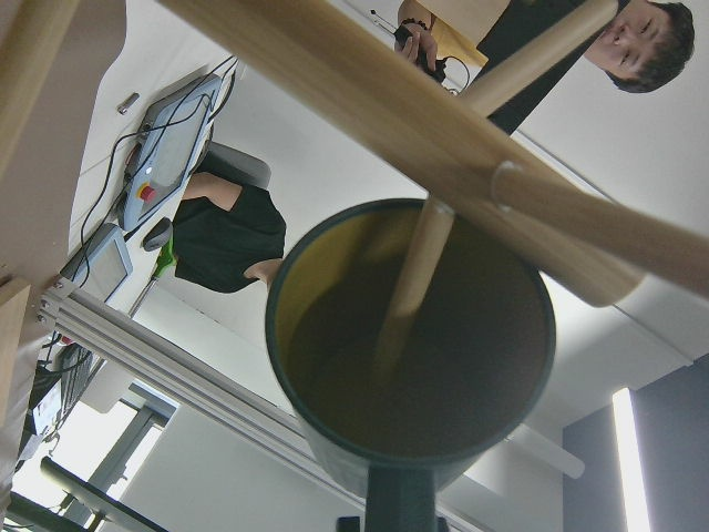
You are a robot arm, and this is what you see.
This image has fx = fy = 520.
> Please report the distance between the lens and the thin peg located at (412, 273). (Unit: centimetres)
15.7
